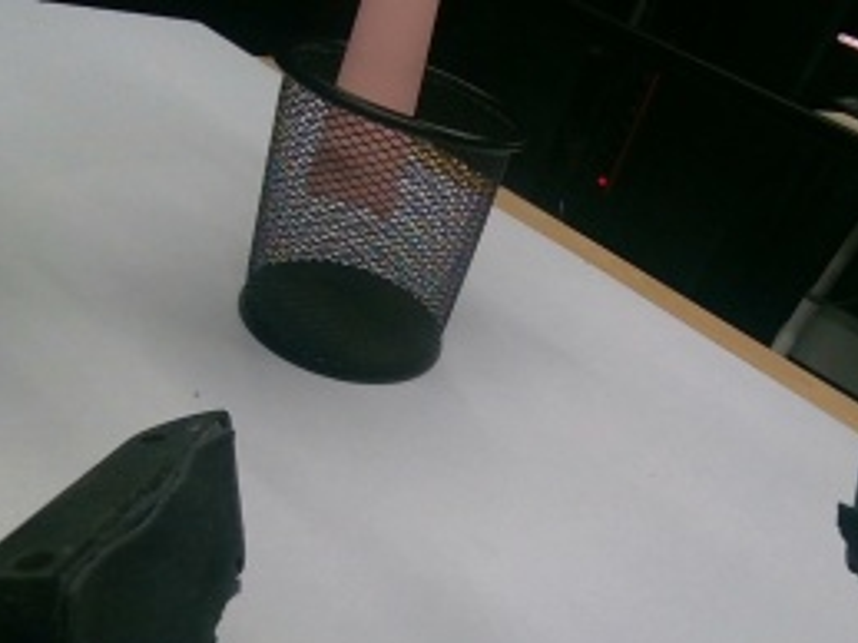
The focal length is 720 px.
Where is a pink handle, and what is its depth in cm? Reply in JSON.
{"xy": [385, 44], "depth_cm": 26.0}
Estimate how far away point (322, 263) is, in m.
0.242
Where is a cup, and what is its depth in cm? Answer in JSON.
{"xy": [366, 217], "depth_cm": 23.3}
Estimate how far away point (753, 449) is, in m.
0.332
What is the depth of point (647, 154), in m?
1.824
